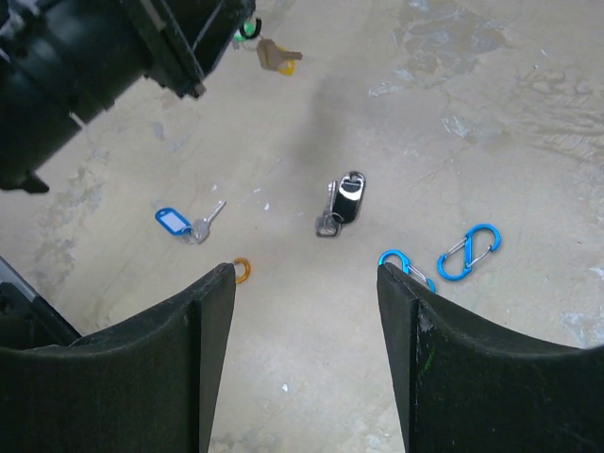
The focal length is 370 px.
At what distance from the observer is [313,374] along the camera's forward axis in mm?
308

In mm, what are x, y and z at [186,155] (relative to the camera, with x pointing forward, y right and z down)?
(422, -139, -87)

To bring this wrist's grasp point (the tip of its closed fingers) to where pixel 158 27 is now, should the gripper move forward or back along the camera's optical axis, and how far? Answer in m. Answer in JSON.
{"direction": "forward", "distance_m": 0.056}

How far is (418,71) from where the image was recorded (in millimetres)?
325

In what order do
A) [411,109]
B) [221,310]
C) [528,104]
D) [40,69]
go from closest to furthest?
[221,310]
[40,69]
[528,104]
[411,109]

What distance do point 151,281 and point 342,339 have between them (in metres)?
0.226

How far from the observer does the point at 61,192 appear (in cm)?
50.8

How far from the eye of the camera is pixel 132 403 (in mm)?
64

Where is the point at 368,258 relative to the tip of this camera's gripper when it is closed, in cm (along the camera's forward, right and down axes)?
(16.0, 5.1, 0.6)

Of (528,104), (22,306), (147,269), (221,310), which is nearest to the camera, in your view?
(221,310)

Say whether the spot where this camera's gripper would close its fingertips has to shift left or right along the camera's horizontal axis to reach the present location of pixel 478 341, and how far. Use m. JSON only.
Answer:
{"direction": "right", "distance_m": 0.034}

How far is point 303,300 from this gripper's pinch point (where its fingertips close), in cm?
18.2

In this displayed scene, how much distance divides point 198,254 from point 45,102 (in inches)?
8.52

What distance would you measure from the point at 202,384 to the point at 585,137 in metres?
0.298

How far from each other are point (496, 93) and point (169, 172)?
0.342m

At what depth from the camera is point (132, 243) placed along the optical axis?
1.408 ft

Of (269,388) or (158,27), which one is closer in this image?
(158,27)

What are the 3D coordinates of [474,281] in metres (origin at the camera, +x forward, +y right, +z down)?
(0.272, 0.122, 0.037)

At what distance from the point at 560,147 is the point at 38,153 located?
0.338 m

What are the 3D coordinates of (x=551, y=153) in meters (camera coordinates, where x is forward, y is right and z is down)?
(0.268, 0.178, -0.057)

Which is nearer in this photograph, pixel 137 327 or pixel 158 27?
pixel 137 327

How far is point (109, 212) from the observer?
1.499 ft

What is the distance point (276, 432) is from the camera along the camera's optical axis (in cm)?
31.1

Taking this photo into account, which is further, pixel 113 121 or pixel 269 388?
pixel 113 121

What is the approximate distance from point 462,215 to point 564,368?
0.258m

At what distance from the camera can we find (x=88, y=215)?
474mm

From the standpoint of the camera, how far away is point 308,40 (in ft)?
1.259
